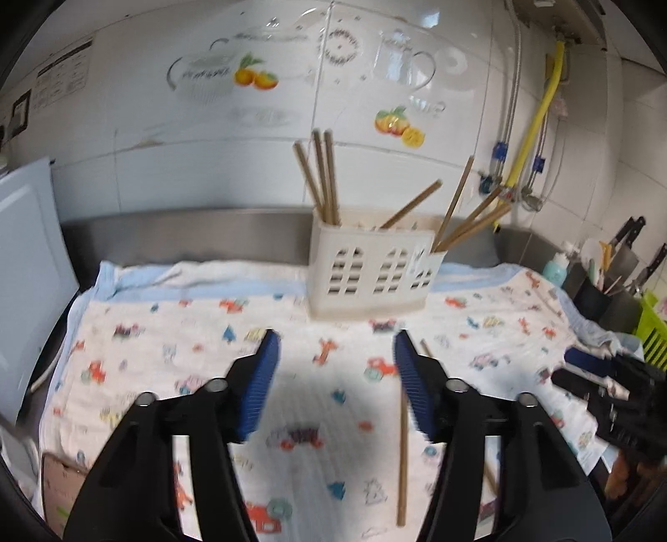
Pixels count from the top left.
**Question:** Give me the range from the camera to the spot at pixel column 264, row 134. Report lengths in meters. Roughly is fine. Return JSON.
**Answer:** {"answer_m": 0.33}

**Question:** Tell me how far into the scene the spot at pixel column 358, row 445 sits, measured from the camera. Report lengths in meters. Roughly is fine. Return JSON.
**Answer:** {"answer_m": 0.21}

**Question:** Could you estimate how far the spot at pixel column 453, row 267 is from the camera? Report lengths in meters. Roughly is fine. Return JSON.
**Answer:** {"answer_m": 0.53}

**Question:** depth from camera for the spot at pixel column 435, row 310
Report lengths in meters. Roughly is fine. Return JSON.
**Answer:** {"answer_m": 0.41}

